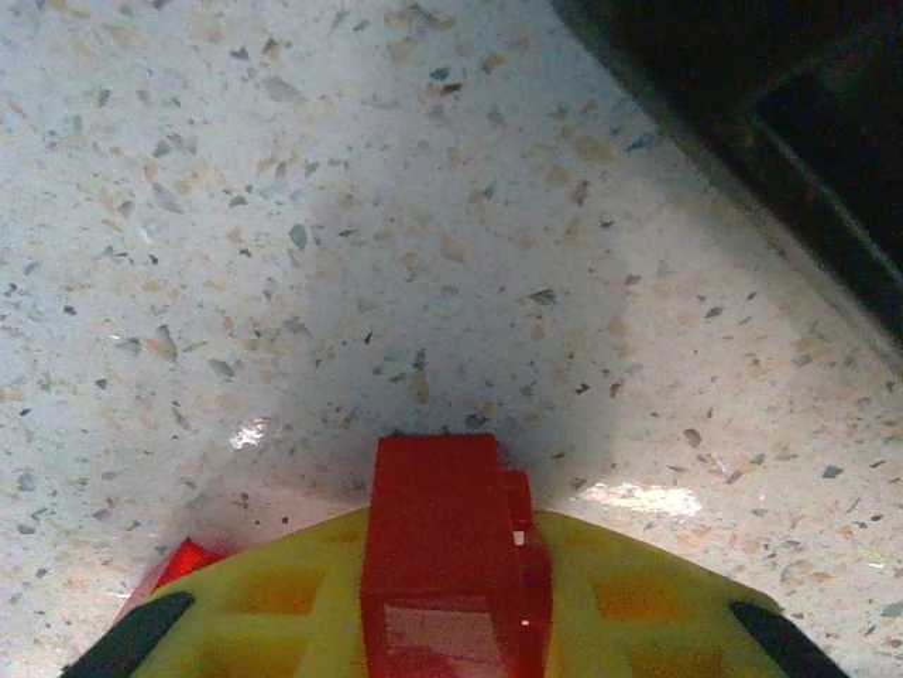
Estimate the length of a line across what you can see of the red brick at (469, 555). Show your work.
Physical span ≈ 2.4 cm
Edge pixels: (364, 555), (546, 555)
Apparent span = 546 − 364 = 182 px
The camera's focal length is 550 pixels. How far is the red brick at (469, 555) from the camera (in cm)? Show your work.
Depth = focal length × physical span ÷ apparent span = 550 × 2.4 ÷ 182 = 7.3 cm
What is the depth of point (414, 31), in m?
0.066
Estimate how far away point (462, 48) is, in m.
0.067
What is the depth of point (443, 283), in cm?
8.0
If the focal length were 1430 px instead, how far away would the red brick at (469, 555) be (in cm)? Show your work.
Depth = focal length × physical span ÷ apparent span = 1430 × 2.4 ÷ 182 = 18.9 cm
